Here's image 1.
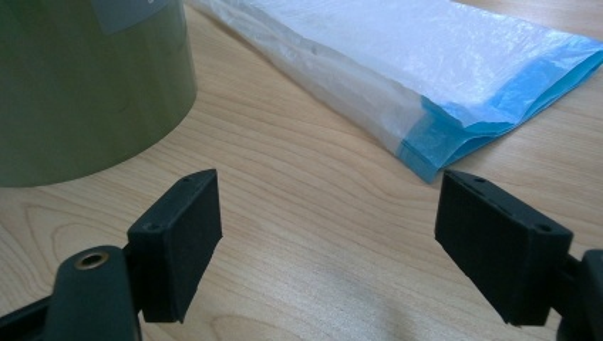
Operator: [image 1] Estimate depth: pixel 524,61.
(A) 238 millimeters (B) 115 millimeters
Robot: A
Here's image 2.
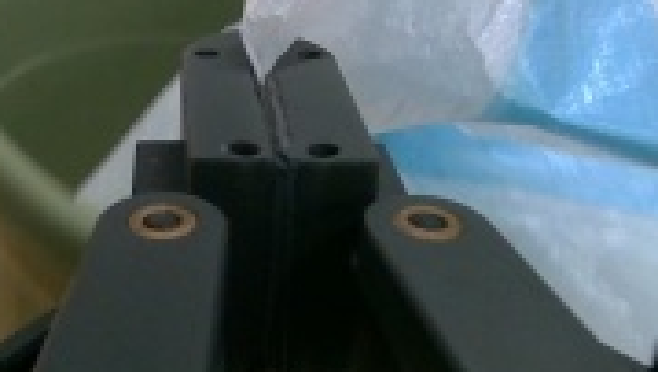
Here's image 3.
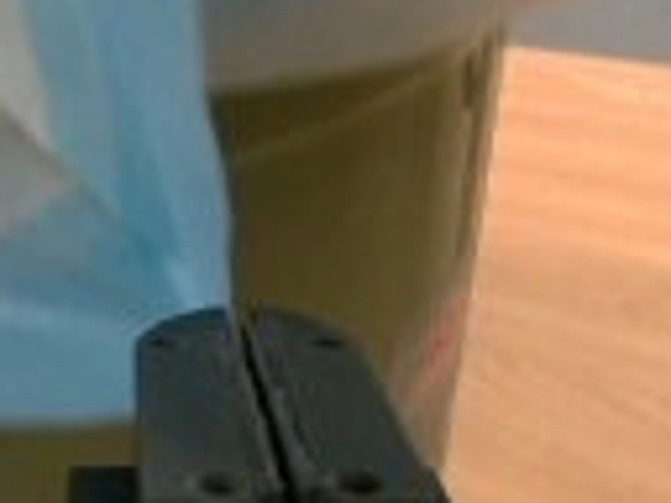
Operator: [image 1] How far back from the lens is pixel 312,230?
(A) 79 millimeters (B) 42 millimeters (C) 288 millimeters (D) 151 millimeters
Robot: D
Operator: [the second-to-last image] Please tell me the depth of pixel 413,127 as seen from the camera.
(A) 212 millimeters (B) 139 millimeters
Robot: B
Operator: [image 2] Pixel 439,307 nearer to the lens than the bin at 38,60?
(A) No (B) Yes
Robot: B
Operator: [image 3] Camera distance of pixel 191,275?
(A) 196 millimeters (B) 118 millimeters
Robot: B
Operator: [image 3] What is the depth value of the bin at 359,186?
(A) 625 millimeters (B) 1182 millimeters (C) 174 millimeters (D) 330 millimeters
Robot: C
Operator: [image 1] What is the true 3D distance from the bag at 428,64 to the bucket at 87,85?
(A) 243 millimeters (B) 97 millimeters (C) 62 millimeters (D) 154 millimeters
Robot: A
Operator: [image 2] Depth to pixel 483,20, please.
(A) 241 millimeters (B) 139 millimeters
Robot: B
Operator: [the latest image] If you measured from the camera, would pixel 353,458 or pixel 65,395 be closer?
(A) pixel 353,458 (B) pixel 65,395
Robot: A
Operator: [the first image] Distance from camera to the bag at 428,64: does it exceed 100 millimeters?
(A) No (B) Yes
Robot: B
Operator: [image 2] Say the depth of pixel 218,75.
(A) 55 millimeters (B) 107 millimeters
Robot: B
